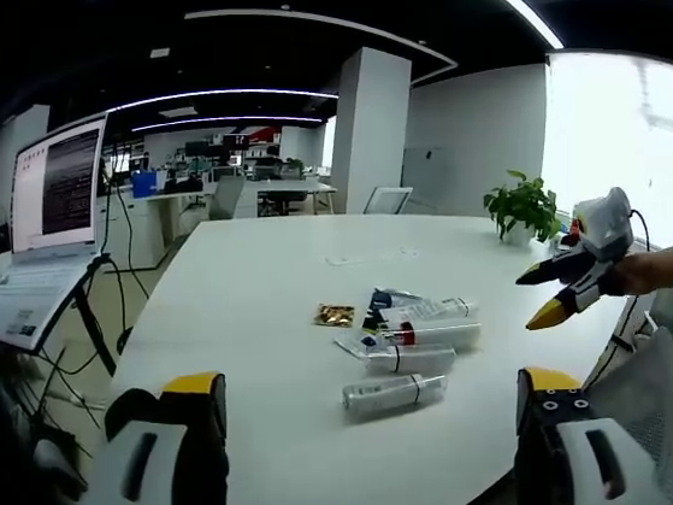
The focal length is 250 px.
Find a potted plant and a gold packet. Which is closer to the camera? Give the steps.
Potted plant: pixel (524, 205), depth: about 94.3 cm
Gold packet: pixel (335, 316), depth: about 43.1 cm
Depths: 43.1 < 94.3
Answer: gold packet
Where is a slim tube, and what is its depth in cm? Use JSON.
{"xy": [399, 358], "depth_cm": 30.9}
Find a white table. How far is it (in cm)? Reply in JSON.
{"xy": [259, 282], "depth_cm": 51.7}
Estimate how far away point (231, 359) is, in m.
0.296
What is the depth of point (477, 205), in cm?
297.1
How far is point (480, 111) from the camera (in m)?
2.679
